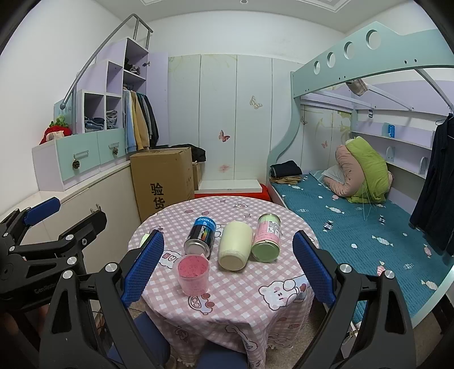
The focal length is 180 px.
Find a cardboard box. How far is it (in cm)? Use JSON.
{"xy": [196, 165], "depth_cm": 162.0}
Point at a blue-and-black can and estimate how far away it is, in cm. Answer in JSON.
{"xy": [201, 238], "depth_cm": 38.4}
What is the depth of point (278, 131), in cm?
183.3
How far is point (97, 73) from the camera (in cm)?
79.2
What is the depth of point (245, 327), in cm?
23.5
